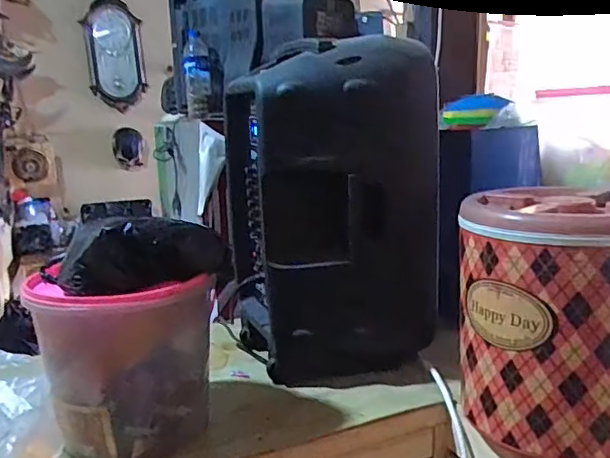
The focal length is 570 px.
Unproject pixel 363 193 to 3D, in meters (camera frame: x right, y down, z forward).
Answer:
(0.094, -0.057, 0.912)

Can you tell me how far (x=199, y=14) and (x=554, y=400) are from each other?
142.1cm

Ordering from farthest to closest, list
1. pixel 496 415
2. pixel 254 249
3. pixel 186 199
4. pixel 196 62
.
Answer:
pixel 186 199 → pixel 196 62 → pixel 254 249 → pixel 496 415

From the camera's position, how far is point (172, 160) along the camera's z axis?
1698 mm

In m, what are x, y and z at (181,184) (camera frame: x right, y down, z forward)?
(-0.378, -0.136, 1.730)

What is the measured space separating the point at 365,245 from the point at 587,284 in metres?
0.355

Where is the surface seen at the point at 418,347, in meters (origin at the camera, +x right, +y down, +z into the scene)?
(0.196, 0.205, 0.978)

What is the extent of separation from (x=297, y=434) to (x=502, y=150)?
749 millimetres

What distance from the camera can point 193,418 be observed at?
0.808 meters

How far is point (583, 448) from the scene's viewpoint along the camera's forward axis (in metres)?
0.686

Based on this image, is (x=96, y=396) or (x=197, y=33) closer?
(x=96, y=396)

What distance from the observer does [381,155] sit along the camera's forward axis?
2.982 ft

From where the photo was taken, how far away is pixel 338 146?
2.911ft

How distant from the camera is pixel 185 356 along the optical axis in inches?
31.53

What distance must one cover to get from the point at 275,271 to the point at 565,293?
1.445 feet

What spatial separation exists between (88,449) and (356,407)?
396mm

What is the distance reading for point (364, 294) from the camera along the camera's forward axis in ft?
3.038

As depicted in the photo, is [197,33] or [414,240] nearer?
[414,240]

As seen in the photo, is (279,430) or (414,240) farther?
(414,240)

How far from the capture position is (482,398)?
763mm

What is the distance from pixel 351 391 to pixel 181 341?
1.014ft

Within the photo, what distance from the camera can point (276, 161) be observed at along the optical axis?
0.880m

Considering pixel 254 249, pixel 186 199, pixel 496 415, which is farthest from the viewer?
pixel 186 199
